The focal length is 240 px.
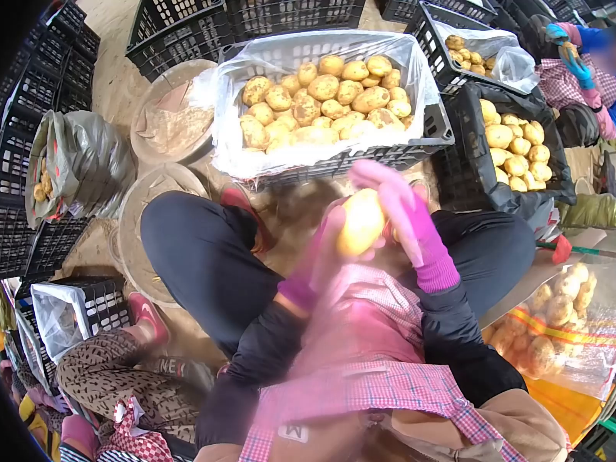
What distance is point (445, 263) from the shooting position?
263mm

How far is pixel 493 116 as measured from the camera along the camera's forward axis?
44.2cm

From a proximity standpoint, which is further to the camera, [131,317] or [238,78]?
[131,317]

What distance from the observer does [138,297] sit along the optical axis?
0.658 meters

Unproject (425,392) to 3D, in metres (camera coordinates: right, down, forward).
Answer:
(0.122, 0.177, 0.191)

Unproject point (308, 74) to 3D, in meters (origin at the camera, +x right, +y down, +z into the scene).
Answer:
(-0.009, -0.412, 0.532)

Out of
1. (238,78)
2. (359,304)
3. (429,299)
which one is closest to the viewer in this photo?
(429,299)

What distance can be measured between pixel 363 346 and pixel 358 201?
0.212 metres

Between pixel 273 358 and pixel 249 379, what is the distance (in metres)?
0.050

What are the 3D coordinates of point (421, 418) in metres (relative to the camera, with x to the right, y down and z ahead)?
(0.104, 0.185, 0.157)

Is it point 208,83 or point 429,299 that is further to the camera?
point 208,83

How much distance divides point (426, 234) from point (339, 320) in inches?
7.69

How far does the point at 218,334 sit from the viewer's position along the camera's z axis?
315 mm

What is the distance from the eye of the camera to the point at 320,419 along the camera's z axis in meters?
0.168

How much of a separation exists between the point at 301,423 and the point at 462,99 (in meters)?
0.722

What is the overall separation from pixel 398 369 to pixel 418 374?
2.9 cm

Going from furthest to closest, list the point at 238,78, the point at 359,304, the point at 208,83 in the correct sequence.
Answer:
the point at 238,78 → the point at 208,83 → the point at 359,304

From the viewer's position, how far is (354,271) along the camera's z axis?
0.415m

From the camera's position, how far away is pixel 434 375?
223 millimetres

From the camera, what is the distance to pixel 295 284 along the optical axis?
31.1 cm

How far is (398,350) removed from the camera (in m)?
0.321

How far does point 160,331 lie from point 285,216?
1.812 feet

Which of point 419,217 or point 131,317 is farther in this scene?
point 131,317
